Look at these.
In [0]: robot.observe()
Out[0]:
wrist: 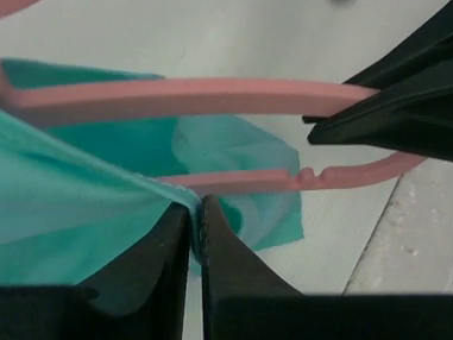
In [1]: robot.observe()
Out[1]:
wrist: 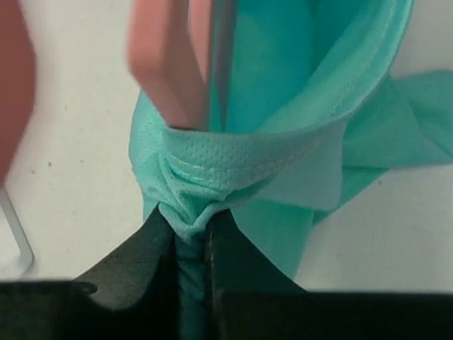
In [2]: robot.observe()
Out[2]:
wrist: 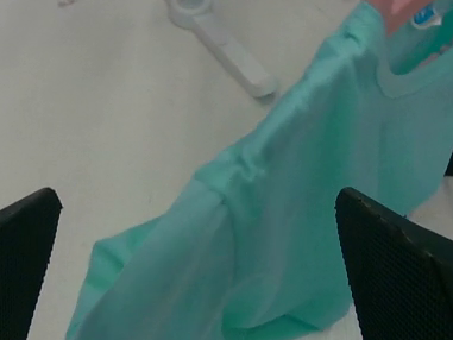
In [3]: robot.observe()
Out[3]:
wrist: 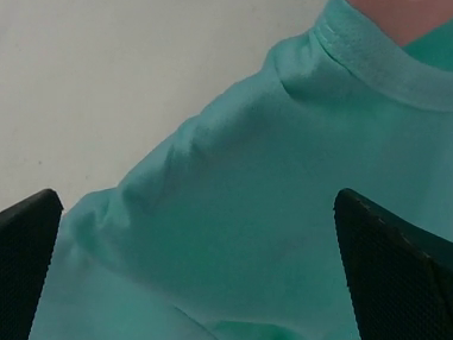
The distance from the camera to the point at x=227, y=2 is 0.49 meters.
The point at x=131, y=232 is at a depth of 0.16 meters.
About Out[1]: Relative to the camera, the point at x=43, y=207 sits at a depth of 0.55 meters.
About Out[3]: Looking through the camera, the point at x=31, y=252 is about 0.13 meters away.
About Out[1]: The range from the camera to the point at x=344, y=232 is 0.43 meters.
